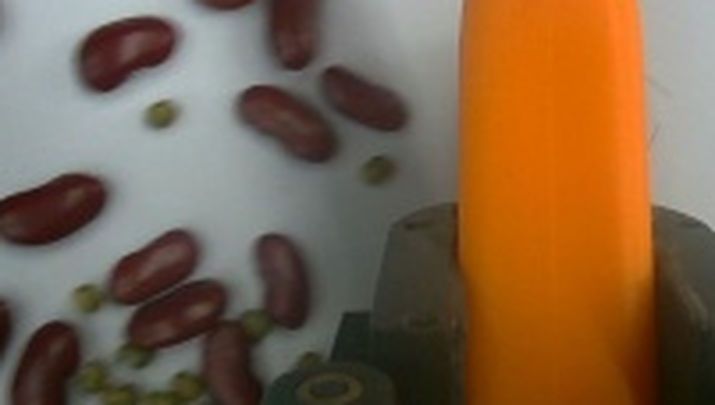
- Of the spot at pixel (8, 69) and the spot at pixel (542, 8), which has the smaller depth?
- The spot at pixel (542, 8).
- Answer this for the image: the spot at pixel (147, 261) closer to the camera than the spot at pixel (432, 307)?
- No.
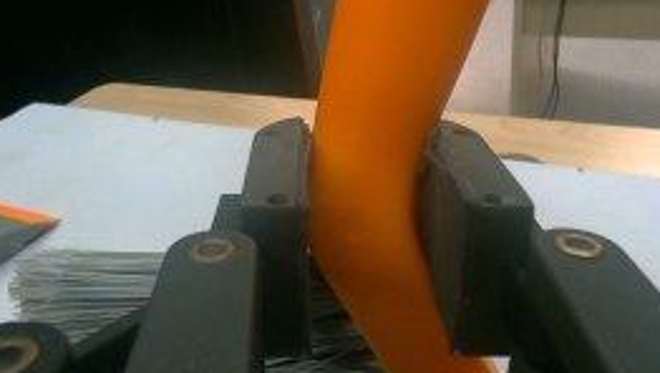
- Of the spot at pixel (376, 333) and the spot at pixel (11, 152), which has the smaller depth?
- The spot at pixel (376, 333).
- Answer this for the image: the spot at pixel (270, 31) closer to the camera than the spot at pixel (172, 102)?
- No.
